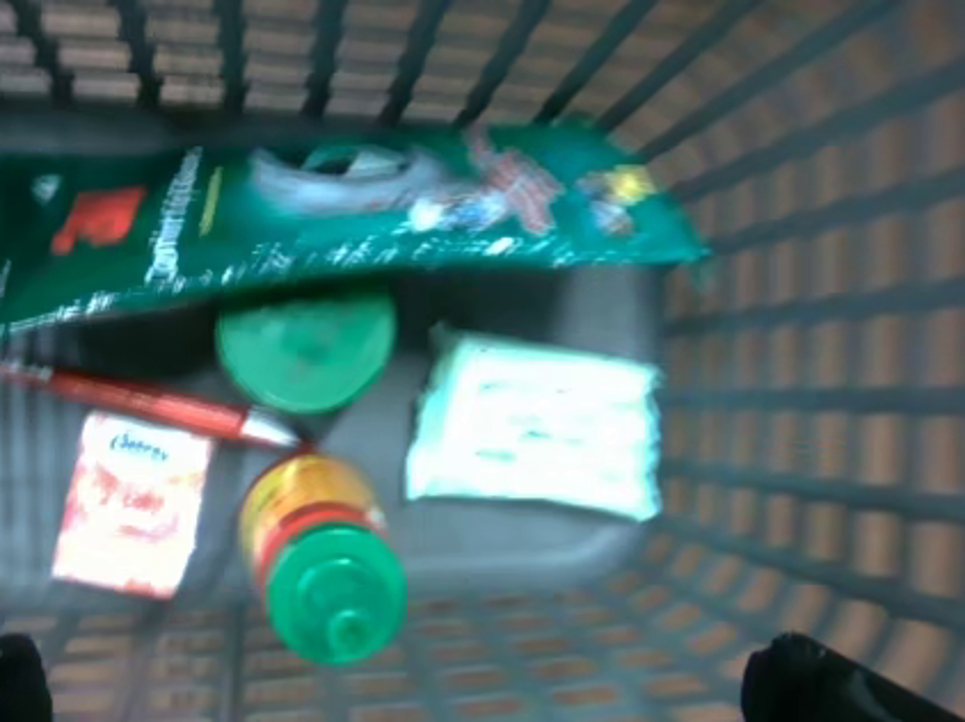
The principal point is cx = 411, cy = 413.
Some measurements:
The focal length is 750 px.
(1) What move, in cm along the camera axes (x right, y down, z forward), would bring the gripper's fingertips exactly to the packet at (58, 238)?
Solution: (-12.8, -9.8, 17.6)
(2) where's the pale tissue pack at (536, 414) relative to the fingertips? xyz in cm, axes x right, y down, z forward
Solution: (6.0, -3.3, 25.3)
